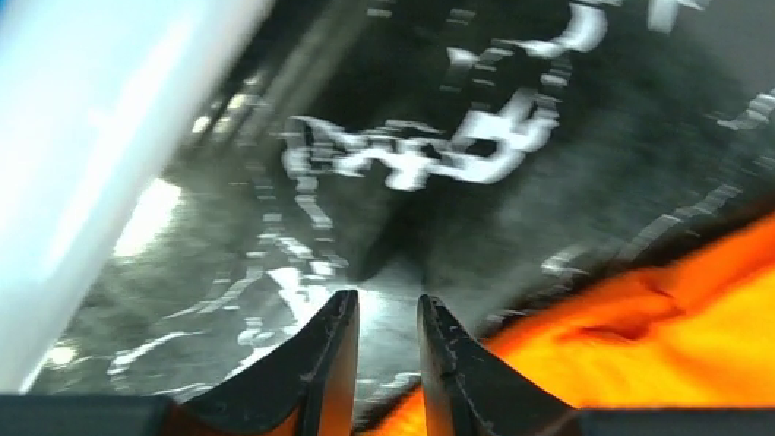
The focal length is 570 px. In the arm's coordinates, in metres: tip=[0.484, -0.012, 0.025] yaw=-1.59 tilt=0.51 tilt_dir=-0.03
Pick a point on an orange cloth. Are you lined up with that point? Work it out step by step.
Orange cloth: at (747, 324)
Where the gripper would land: (387, 292)
Error right in the image ≈ 0.095 m
Error up in the image ≈ -0.002 m
Image right, in the arm's axes = (cos(yaw), sin(yaw)) = (cos(-1.59), sin(-1.59)) = (-0.019, -1.000)
Image up, in the arm's axes = (-sin(yaw), cos(yaw)) = (1.000, -0.019)
Move = error right × image right + error up × image up = 0.095 × (-0.019, -1.000) + (-0.002) × (1.000, -0.019) = (-0.004, -0.095) m
New position = tip + move = (0.484, -0.012) + (-0.004, -0.095) = (0.480, -0.107) m
Distance to move = √((-0.004)² + (-0.095)²) = 0.095 m
Lined up (within 0.02 m)? 0.095 ≥ 0.02, so no
